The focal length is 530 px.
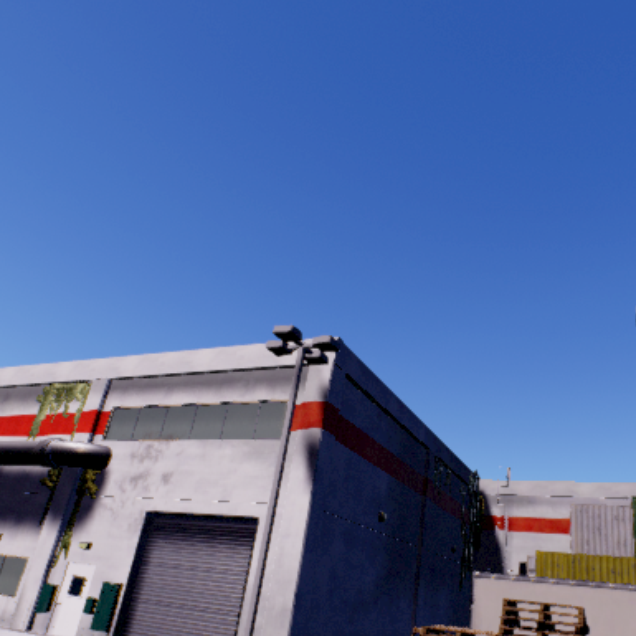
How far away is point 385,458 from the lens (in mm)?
22268

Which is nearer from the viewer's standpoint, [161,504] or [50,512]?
[161,504]

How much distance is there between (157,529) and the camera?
770 inches

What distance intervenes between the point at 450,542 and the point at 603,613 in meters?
13.4

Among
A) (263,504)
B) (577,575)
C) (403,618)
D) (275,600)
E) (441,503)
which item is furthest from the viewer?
(441,503)

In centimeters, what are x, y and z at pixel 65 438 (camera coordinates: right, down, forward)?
(-1068, 549, 2408)

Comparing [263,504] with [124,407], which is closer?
[263,504]

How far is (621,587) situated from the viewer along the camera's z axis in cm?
1615

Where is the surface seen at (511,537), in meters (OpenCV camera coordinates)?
(12.93, 14.89, 32.28)

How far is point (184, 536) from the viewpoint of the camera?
1883cm

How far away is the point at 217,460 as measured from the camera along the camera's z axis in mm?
19423

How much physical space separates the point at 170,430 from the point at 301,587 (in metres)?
8.76

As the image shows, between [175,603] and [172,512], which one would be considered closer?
[175,603]

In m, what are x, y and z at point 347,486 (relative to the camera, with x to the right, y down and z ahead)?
(1.13, 6.42, 19.07)

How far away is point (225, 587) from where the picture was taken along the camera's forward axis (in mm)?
16985

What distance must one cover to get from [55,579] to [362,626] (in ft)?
38.5

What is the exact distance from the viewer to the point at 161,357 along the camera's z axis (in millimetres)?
23257

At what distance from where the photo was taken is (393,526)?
22265 millimetres

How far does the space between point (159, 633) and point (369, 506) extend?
8504 mm

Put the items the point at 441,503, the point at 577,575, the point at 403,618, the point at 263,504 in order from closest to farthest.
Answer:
the point at 263,504, the point at 577,575, the point at 403,618, the point at 441,503

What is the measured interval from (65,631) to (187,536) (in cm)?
560

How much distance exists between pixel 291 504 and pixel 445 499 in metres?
15.3

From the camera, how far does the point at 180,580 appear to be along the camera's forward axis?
17963mm
